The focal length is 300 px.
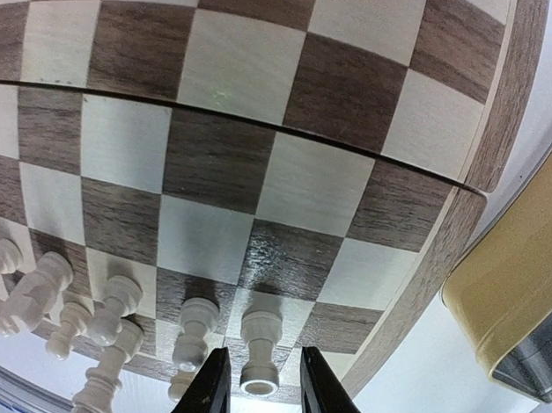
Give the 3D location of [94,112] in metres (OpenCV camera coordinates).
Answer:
(-0.056, -0.029, 0.079)

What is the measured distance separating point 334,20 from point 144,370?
17.6 centimetres

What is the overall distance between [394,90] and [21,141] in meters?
0.127

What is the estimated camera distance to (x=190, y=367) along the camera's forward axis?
90 mm

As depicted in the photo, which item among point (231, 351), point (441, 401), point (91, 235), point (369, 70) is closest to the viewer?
point (369, 70)

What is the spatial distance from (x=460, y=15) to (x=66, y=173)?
0.138 meters

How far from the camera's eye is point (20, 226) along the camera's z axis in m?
0.097

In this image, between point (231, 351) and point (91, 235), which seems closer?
point (91, 235)

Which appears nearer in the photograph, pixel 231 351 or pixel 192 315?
pixel 192 315

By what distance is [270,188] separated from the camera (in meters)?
0.091

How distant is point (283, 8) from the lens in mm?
69

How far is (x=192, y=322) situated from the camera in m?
0.103

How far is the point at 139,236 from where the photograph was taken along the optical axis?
98 mm

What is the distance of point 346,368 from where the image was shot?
133mm

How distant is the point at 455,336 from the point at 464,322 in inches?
2.38

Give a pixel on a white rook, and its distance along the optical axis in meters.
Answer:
(259, 335), 0.105 meters

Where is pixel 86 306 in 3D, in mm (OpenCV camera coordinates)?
(-87, 46, 115)

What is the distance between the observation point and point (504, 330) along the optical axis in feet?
0.302
